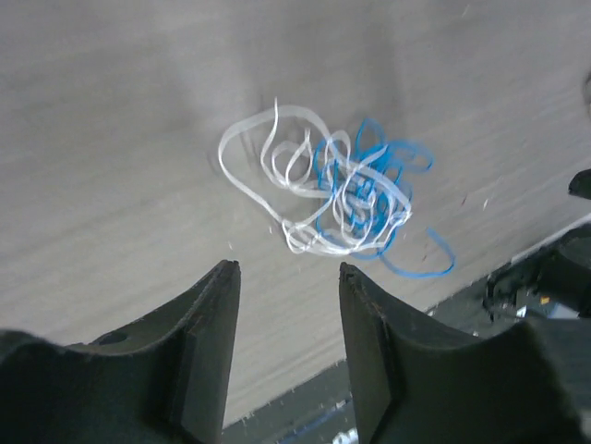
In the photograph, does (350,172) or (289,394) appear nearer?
(350,172)

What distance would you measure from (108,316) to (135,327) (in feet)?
0.696

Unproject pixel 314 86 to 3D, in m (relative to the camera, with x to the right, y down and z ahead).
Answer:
(0.013, -0.102, 0.270)

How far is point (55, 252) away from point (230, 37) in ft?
0.589

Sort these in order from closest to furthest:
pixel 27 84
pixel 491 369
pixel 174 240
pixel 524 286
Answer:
pixel 491 369, pixel 27 84, pixel 174 240, pixel 524 286

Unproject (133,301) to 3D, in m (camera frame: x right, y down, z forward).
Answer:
(-0.120, 0.057, 0.265)

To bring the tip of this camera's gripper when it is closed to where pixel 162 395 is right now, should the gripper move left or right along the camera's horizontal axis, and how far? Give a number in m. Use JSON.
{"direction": "left", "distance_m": 0.019}

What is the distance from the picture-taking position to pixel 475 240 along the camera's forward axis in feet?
1.341

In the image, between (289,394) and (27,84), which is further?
(289,394)

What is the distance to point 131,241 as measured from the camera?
0.823 ft

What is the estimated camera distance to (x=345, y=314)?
12.2cm

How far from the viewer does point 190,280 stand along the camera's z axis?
0.279m

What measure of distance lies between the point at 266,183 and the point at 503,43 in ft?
0.856

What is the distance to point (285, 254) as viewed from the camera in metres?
0.308

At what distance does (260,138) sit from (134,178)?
3.60 inches

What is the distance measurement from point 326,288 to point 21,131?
0.255 meters

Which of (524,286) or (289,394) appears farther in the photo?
(524,286)

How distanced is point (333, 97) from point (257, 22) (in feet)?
0.253

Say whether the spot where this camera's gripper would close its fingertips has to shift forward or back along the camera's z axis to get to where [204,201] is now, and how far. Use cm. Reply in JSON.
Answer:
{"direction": "forward", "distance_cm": 11.4}

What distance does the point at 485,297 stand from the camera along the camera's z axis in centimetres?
45.2

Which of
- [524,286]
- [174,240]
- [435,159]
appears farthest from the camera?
[524,286]

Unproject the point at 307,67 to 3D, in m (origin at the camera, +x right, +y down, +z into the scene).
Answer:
(0.008, -0.114, 0.263)

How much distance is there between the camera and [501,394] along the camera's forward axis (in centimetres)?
3.9

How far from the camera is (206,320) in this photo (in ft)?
0.290

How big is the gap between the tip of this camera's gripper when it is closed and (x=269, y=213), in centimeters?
14.3

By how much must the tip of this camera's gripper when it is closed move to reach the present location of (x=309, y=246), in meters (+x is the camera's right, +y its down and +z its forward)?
(0.015, 0.001, 0.165)

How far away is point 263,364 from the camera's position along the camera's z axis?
337mm
